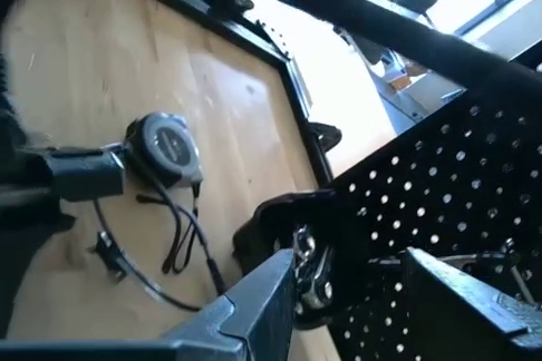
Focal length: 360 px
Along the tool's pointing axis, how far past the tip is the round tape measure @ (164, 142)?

Approx. 20.0 centimetres.

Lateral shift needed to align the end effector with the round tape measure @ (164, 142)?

13.8 centimetres left, roughly.

